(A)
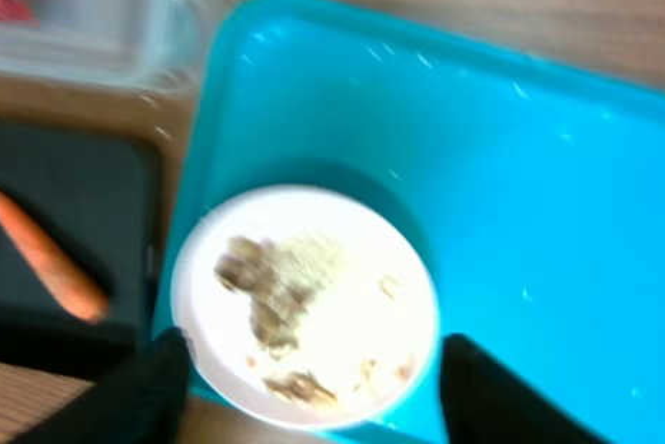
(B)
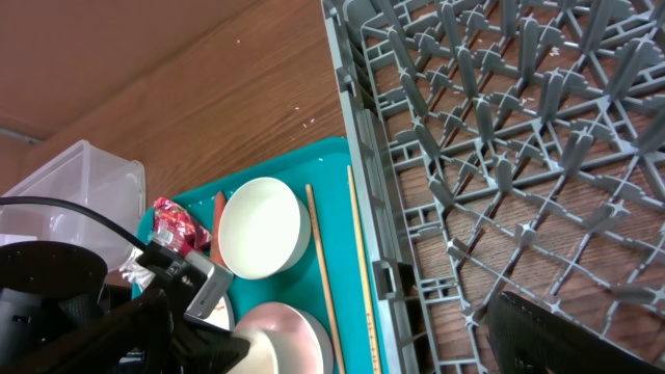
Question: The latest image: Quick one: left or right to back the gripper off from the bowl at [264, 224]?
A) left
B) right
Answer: B

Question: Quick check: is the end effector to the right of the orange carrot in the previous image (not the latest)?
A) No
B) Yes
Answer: B

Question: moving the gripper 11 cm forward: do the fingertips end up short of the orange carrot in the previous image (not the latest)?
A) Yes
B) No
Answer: A

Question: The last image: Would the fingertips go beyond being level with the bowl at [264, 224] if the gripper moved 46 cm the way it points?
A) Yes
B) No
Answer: A

